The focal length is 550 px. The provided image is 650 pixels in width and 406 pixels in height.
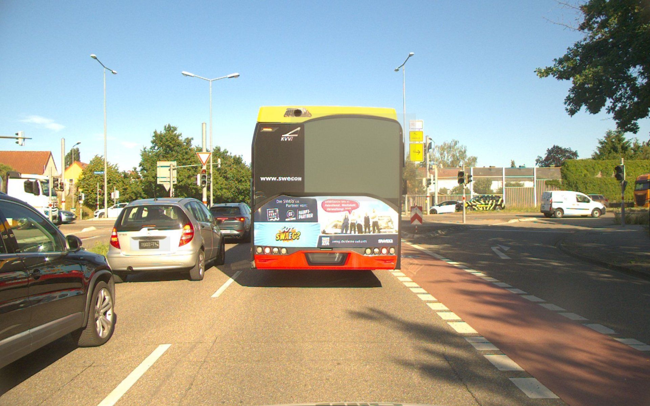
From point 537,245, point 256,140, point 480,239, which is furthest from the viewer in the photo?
point 480,239

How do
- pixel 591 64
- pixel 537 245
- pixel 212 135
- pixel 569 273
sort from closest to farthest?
pixel 569 273 → pixel 591 64 → pixel 537 245 → pixel 212 135

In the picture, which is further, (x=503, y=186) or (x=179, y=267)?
(x=503, y=186)

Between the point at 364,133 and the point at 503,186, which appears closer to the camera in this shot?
the point at 364,133

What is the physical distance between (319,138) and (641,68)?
945 cm

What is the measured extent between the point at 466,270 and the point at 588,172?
2387 inches

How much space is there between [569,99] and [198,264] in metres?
10.6

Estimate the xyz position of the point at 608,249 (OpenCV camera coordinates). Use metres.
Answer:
(8.24, 1.40, 16.21)

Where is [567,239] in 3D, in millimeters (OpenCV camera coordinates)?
(8797, 1391, 20285)

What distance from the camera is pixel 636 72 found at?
45.1ft

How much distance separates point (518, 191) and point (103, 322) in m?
64.9

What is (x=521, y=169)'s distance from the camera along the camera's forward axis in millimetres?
66115

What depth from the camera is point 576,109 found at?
15.4m

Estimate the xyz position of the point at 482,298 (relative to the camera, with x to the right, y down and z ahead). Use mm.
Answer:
(2438, 1507, 8769)

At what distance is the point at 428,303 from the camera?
8391 mm

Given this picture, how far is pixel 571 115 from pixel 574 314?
9.25 meters

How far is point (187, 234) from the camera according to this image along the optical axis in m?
10.3

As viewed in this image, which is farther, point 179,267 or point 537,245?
point 537,245

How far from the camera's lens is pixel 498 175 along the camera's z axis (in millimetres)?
65671

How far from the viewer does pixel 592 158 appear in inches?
2618

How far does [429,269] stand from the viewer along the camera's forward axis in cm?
1248

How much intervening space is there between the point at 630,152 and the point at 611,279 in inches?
2695

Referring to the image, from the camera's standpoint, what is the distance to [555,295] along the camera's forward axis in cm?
916
